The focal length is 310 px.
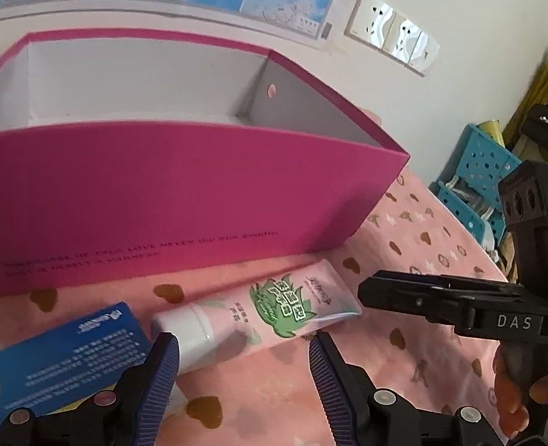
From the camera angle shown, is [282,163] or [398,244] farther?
[398,244]

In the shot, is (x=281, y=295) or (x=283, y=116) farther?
(x=283, y=116)

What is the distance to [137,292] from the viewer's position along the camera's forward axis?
16.8 cm

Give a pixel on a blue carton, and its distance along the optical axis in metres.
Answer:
(44, 362), 0.093 metres

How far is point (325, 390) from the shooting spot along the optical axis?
93 millimetres

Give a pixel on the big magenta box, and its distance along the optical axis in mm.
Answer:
(153, 194), 138 mm

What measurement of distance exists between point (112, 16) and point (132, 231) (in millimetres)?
287

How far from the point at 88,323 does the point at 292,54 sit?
1.403ft

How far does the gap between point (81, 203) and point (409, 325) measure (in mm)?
249

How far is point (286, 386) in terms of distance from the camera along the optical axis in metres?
0.16

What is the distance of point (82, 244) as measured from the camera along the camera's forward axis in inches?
5.32

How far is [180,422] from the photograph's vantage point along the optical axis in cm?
12.1

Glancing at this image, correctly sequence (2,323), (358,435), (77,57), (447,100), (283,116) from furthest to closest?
1. (447,100)
2. (283,116)
3. (77,57)
4. (2,323)
5. (358,435)

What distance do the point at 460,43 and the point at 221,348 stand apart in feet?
2.50

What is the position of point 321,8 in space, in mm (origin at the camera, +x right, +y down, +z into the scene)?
(76, -314, 362)

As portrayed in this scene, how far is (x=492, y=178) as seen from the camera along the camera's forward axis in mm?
715

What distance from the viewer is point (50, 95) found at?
248 mm

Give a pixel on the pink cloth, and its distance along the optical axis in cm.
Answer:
(268, 412), 14.0 cm

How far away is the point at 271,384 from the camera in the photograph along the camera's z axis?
0.15 metres

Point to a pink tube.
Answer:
(268, 313)

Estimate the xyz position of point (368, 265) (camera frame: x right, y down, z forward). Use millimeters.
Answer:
(87, 37, 269)
